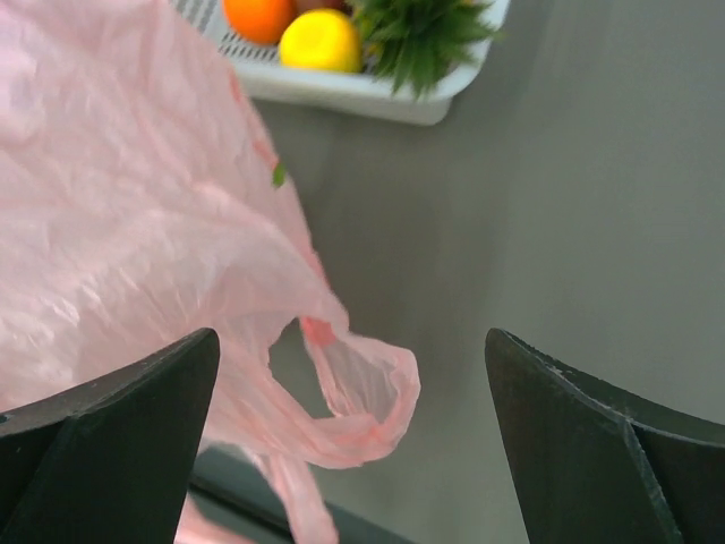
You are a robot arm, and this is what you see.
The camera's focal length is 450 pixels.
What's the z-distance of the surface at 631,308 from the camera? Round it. About 33 cm.
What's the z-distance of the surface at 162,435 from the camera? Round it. About 10 cm.
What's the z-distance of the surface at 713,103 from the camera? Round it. About 35 cm.
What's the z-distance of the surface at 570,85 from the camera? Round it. About 38 cm.
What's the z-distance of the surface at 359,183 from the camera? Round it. About 40 cm.
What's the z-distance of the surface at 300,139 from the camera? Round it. About 42 cm.
